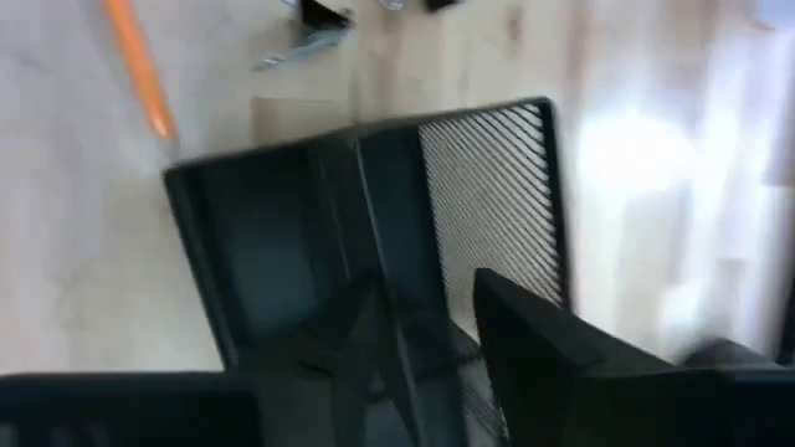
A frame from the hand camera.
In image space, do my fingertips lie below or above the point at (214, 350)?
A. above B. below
A
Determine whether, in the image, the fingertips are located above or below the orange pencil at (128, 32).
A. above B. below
B
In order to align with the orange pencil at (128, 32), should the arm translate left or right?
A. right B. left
B
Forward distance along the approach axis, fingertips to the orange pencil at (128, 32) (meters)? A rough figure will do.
0.07 meters.
